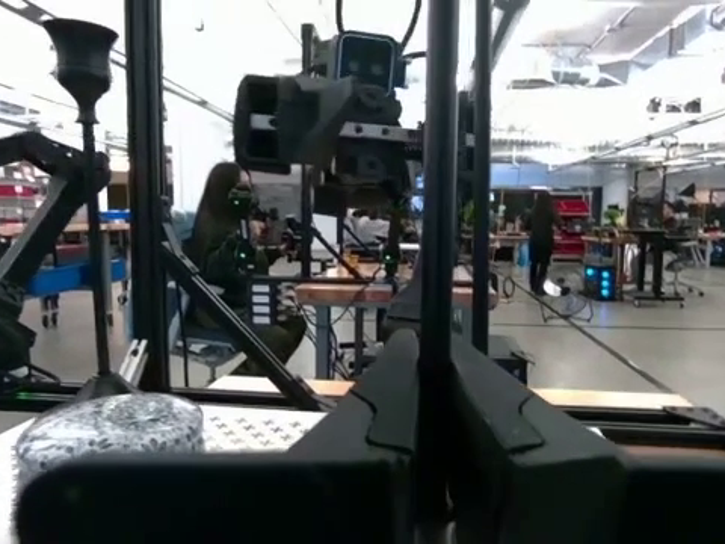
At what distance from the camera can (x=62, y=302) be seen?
5254 millimetres

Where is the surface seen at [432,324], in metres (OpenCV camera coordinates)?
(0.013, 0.009, 0.087)

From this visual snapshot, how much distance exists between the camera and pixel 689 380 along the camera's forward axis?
10.318 feet

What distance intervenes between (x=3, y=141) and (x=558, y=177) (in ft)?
18.17

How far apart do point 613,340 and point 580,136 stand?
2.23 metres

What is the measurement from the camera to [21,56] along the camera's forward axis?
4439mm

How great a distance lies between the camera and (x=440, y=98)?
0.272ft

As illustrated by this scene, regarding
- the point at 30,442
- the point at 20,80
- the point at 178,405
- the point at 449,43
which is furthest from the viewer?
the point at 20,80

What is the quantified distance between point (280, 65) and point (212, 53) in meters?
0.62

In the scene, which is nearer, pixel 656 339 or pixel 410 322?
pixel 410 322

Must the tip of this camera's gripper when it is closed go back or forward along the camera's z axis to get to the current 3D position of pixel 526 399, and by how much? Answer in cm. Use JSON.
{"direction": "back", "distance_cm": 3.7}

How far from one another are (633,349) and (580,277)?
6.441 feet

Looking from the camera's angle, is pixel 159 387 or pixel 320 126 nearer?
pixel 320 126

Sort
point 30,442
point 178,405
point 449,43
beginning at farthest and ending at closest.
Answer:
point 178,405 > point 30,442 > point 449,43

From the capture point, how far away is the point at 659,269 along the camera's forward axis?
5.23m

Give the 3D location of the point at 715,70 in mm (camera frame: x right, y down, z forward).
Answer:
(3461, -1978, 4600)

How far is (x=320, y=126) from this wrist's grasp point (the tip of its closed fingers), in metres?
0.26

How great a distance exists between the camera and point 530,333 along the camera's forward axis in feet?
14.23

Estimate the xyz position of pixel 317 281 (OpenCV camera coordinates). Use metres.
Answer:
(-0.184, 0.040, 2.071)

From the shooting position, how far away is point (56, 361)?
3.51 meters

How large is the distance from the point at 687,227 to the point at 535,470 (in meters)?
6.26

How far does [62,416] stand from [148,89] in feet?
1.77

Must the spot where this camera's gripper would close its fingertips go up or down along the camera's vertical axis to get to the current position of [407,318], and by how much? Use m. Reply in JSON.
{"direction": "down", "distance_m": 0.038}

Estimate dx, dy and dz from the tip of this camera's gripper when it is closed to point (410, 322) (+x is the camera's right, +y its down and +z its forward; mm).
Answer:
(43, 43, 481)

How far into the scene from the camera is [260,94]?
32.3 cm

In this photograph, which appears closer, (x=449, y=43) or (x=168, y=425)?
(x=449, y=43)

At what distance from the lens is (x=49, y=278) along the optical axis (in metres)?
4.35
